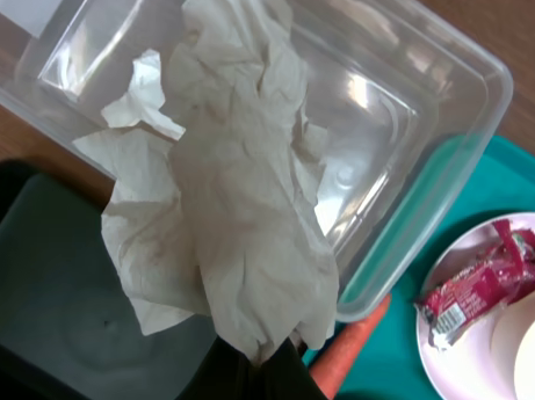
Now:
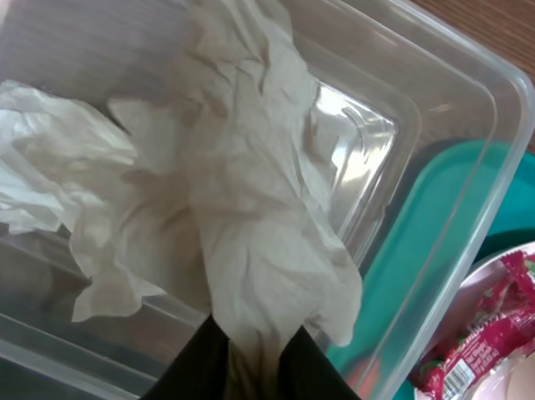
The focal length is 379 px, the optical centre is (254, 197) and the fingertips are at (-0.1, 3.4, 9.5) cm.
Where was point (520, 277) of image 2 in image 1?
[507, 241]
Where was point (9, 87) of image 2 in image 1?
[152, 53]
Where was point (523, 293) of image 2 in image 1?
[508, 256]
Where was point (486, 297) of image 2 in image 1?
[479, 255]
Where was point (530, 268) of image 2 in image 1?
[515, 238]
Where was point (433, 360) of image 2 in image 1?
[434, 284]
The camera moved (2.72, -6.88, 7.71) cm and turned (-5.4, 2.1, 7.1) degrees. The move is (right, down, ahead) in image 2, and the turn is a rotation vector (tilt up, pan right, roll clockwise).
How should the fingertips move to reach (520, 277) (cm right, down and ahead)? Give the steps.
Same point in image 1: (507, 241)
Lens distortion: small
With the camera's turn undone = (507, 241) rotated by (5.4, -2.1, -7.1) degrees = (488, 175)
Disparity in y = 175 - 277 = -102 px
Pixels from centre = 175 - 197 = -22 px
Depth = (focal length · move down - pixels from centre · move ahead) / disparity = (379 · (-6.88) - (-22) · 7.71) / (-102) = (-2607.52 - (-169.62)) / (-102) = -2437.9 / (-102) = 23.9 cm
Right of the camera ≈ 17.0 cm
Down from the camera ≈ 5.2 cm
From the fingertips = (right, down, depth) - fingertips = (17.0, 5.2, 23.9) - (-0.1, 3.4, 9.5) = (17.1, 1.8, 14.4) cm
If I closed now, would that point be between the fingertips? no
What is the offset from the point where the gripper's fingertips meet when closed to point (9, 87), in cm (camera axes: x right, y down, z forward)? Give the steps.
Same point in image 1: (152, 53)
Lens distortion: small
With the camera's turn undone = (152, 53) rotated by (5.4, -2.1, -7.1) degrees = (112, 24)
Disparity in x = 112 - 9 = 103 px
Pixels from centre = 112 - 254 = -142 px
Depth = (focal length · move right - pixels from centre · move ahead) / disparity = (379 · 2.72 - (-142) · 7.71) / 103 = (1030.88 - (-1094.82)) / 103 = 2125.7 / 103 = 20.6 cm
Right of the camera ≈ -13.5 cm
Down from the camera ≈ -6.0 cm
From the fingertips = (right, down, depth) - fingertips = (-13.5, -6.0, 20.6) - (-0.1, 3.4, 9.5) = (-13.4, -9.4, 11.1) cm
If I closed now, would that point be between the fingertips? no
